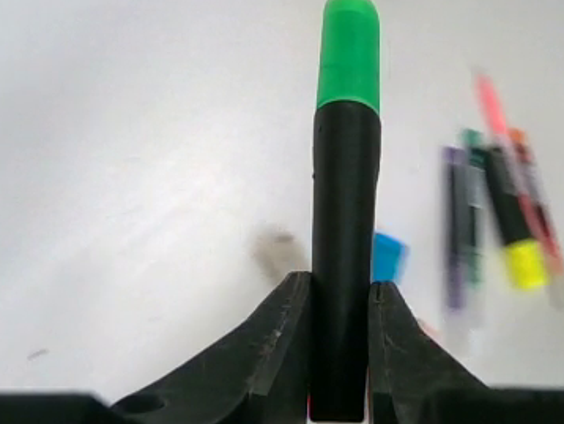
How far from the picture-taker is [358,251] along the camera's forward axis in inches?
5.25

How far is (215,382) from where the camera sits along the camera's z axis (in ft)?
0.28

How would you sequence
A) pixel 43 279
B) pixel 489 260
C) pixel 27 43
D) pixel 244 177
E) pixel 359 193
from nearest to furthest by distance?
pixel 359 193, pixel 43 279, pixel 27 43, pixel 244 177, pixel 489 260

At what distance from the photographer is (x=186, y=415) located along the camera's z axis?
0.229 feet

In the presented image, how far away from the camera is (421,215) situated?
1.291 ft

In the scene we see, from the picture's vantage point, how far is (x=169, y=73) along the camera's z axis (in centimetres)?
33.9

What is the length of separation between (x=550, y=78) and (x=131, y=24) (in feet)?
1.11

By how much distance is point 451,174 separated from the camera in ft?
1.35

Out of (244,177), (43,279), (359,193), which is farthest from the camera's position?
(244,177)

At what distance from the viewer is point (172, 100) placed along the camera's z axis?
33.6cm

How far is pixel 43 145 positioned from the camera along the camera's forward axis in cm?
30.2

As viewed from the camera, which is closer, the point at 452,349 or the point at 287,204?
the point at 287,204

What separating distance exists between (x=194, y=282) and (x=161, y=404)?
244 millimetres

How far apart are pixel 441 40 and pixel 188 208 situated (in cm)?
23.5

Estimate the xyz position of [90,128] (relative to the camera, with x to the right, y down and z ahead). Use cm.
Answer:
(-9.2, -4.1, 31.4)

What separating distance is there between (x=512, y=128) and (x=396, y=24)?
0.12 m

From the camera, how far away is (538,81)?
0.48 meters

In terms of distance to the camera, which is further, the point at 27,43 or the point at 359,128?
the point at 27,43

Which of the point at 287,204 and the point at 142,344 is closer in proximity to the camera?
the point at 142,344

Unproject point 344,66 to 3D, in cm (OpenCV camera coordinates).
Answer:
(1.5, -3.4, 14.6)

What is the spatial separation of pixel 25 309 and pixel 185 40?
0.533 feet

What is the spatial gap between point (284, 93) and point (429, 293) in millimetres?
153

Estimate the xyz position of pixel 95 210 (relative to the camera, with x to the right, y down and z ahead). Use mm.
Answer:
(-88, -1, 305)
